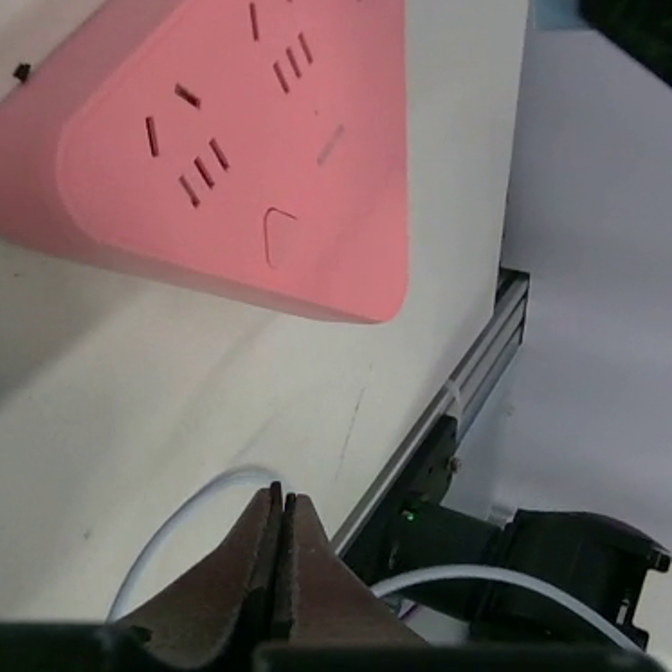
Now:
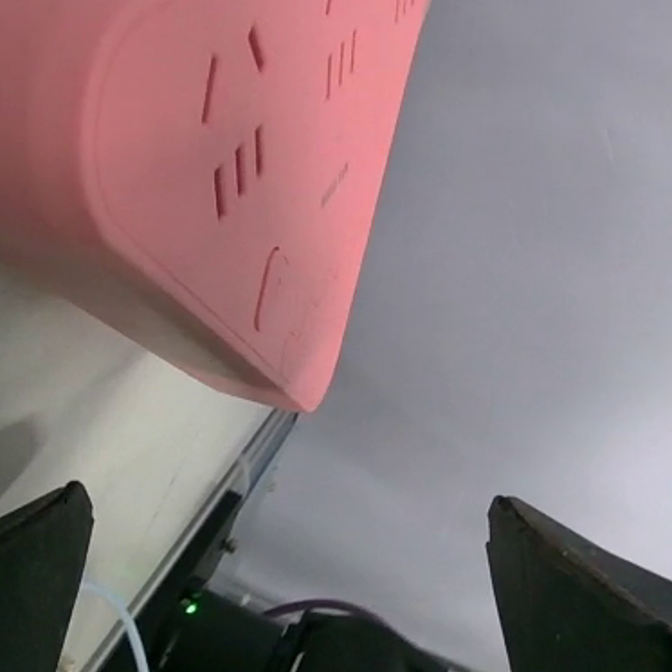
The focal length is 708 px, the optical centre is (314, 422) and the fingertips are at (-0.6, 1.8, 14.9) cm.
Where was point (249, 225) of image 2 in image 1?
[230, 202]
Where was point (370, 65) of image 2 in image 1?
[336, 46]
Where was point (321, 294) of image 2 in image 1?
[353, 227]
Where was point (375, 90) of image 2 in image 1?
[355, 60]
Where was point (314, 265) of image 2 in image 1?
[331, 209]
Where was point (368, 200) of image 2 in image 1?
[391, 142]
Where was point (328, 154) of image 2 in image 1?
[309, 127]
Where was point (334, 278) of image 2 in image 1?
[367, 211]
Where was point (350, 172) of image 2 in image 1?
[348, 129]
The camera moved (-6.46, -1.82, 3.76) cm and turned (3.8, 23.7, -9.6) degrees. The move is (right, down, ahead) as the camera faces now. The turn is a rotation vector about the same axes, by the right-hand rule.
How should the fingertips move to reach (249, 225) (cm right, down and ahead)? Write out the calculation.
In image 1: (230, 202)
Lens distortion: small
Without the rotation = (230, 202) rotated by (-3.8, -23.7, 9.6) degrees = (-54, 188)
Disparity in x = -54 - 249 = -303 px
Pixels from centre = -54 - 314 = -368 px
Depth = (focal length * move right - pixels from centre * move ahead) / disparity = (708 * (-6.46) - (-368) * 3.76) / (-303) = (-4573.68 - (-1383.68)) / (-303) = -3190 / (-303) = 10.5 cm
Right of the camera = (x - centre x) * depth / focal length = (249 - 314) * 10.5 / 708 = -1.0 cm
Down from the camera = (y - centre y) * depth / focal length = (225 - 422) * 10.5 / 708 = -2.9 cm
Offset = (right, down, depth) - fingertips = (-1.0, -2.9, 10.5) - (-0.6, 1.8, 14.9) = (-0.4, -4.7, -4.4) cm
Between the fingers? no
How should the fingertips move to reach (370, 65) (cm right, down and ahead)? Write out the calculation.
In image 1: (336, 46)
Lens distortion: small
Without the rotation = (336, 46) rotated by (-3.8, -23.7, 9.6) degrees = (98, 69)
Disparity in x = 98 - 370 = -272 px
Pixels from centre = 98 - 314 = -216 px
Depth = (focal length * move right - pixels from centre * move ahead) / disparity = (708 * (-6.46) - (-216) * 3.76) / (-272) = (-4573.68 - (-812.16)) / (-272) = -3761.52 / (-272) = 13.8 cm
Right of the camera = (x - centre x) * depth / focal length = (370 - 314) * 13.8 / 708 = 1.1 cm
Down from the camera = (y - centre y) * depth / focal length = (65 - 422) * 13.8 / 708 = -7.0 cm
Offset = (right, down, depth) - fingertips = (1.1, -7.0, 13.8) - (-0.6, 1.8, 14.9) = (1.7, -8.8, -1.1) cm
Between the fingers? no
